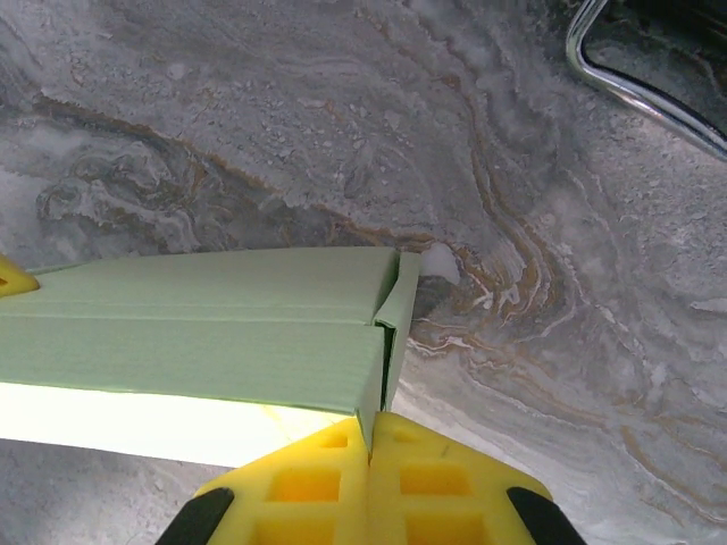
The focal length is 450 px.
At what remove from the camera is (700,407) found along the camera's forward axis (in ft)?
0.602

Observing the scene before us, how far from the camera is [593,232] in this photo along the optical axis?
0.653ft

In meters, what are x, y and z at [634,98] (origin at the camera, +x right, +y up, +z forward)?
(0.120, 0.078, 0.195)

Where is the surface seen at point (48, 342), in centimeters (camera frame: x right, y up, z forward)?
(-8.1, -1.8, 11.2)

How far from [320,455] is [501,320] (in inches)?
5.70

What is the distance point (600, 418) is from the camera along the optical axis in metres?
0.189

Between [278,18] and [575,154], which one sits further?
[278,18]

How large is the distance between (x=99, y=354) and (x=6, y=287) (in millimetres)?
70

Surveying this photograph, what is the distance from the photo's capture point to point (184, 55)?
0.804 ft

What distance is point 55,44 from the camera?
26.0cm

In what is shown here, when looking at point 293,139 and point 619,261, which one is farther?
point 293,139

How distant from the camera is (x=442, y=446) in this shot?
77 millimetres

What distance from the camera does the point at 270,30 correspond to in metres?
0.238

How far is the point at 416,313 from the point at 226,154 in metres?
0.129

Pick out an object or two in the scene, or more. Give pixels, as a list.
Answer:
- box (205, 329)

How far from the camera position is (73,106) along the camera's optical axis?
0.253m

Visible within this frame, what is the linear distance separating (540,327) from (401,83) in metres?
0.136
